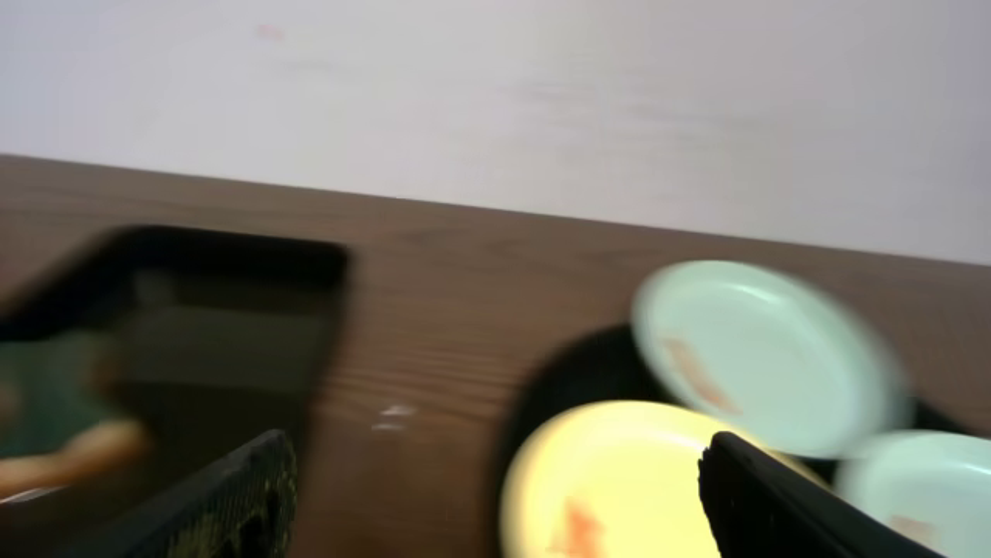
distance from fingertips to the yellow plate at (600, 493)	215 millimetres
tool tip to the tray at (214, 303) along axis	268 millimetres
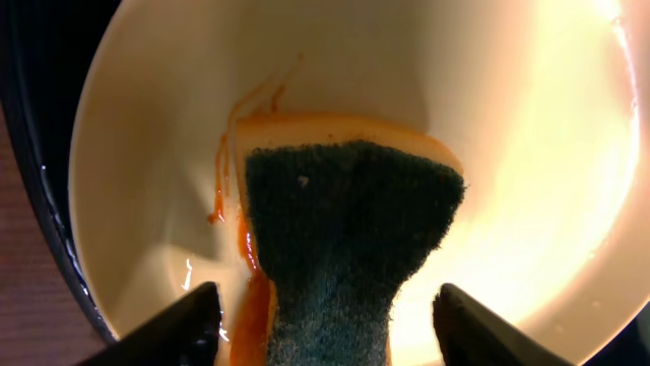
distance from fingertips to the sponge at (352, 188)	42 millimetres
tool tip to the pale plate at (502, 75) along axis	31 millimetres
